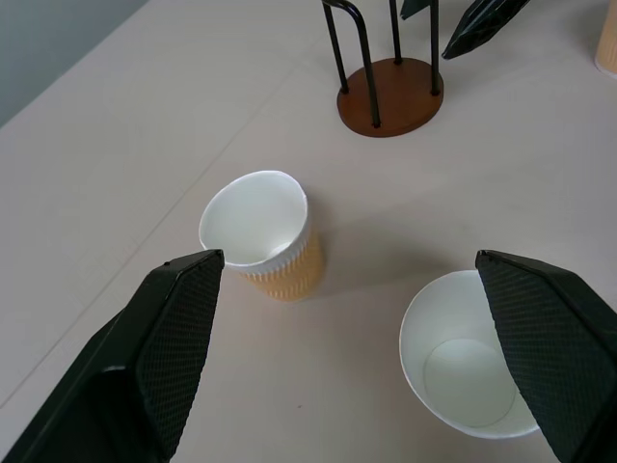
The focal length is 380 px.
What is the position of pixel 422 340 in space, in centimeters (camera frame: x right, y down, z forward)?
(6.7, 6.2, 22.2)

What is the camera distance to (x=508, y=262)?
88mm

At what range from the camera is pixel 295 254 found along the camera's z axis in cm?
24.1

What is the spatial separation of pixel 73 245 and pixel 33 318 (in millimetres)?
81

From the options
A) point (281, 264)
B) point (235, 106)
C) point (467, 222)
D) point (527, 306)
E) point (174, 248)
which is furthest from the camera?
point (235, 106)

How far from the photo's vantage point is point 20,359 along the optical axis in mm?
344

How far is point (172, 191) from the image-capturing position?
1.315 feet

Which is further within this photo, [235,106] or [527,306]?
[235,106]

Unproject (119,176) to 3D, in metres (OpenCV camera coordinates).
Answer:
(-0.220, -0.067, 0.437)

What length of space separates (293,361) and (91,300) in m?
0.21

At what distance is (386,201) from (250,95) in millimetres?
228

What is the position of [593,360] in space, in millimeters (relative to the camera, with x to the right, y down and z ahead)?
(47, 21, 62)

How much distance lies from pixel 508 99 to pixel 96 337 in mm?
380

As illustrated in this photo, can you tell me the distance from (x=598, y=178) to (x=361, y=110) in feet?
0.69

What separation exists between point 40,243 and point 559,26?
58.7cm

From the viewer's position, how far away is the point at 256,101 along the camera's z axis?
43.9 centimetres

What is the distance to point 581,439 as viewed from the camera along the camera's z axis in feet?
0.21

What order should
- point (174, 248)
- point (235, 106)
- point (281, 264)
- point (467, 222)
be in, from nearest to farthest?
point (281, 264) → point (467, 222) → point (174, 248) → point (235, 106)

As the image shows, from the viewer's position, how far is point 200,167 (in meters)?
0.41

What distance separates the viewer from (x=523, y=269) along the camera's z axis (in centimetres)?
8.1

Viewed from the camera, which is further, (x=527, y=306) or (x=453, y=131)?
(x=453, y=131)

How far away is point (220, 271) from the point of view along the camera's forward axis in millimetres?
100
